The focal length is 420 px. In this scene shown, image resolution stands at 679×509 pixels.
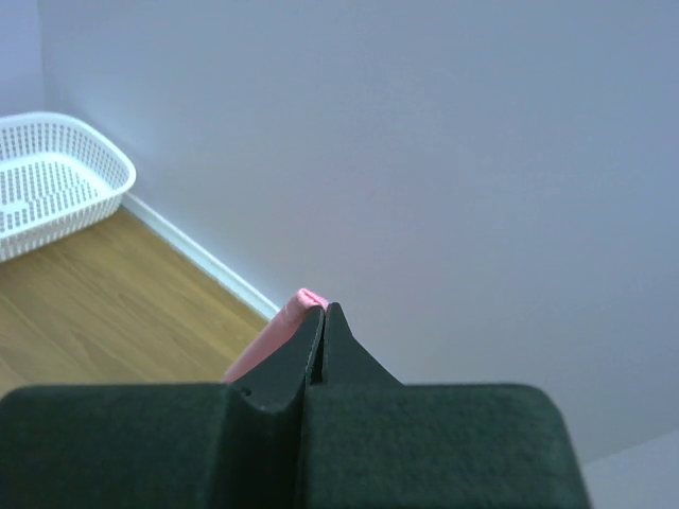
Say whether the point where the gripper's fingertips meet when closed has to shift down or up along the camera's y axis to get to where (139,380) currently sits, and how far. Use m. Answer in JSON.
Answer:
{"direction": "down", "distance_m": 0.164}

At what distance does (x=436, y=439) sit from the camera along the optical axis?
3.1cm

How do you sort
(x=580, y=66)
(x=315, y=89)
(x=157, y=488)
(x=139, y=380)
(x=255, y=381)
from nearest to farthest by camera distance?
1. (x=157, y=488)
2. (x=255, y=381)
3. (x=580, y=66)
4. (x=315, y=89)
5. (x=139, y=380)

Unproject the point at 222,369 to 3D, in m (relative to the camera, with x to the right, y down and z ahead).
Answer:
(-0.197, 0.185, 0.690)

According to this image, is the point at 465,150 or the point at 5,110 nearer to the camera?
the point at 465,150

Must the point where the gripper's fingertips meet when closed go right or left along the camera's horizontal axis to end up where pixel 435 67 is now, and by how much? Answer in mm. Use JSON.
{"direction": "right", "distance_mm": 116}

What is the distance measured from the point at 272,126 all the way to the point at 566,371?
1.863 feet

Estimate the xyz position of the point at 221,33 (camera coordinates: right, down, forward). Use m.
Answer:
(-0.170, -0.316, 0.585)

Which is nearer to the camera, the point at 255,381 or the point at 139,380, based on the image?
the point at 255,381

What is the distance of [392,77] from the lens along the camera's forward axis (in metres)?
0.517

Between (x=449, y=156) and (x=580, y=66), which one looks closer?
(x=580, y=66)

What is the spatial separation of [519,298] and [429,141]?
254 mm

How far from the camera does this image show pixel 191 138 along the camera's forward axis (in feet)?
2.316

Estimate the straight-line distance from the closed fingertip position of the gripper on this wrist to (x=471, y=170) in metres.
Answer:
0.438

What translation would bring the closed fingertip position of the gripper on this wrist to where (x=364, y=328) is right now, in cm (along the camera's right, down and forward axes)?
(4.6, 10.7, 60.1)

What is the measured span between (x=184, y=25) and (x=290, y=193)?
28.6cm

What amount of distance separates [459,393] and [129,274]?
2.598 feet

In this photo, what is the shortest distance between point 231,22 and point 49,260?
1.559ft

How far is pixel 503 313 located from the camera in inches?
24.10

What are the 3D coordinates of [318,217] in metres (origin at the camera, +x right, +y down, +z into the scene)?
(-0.036, -0.063, 0.672)

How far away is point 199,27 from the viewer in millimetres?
595

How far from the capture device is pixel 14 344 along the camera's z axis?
57.9 centimetres

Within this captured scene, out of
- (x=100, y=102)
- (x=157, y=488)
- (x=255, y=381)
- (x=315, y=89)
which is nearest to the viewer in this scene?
(x=157, y=488)

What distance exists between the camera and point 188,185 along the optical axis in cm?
76.4

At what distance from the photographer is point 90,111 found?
782mm

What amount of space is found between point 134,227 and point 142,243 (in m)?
0.041

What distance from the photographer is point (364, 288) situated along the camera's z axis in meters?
0.705
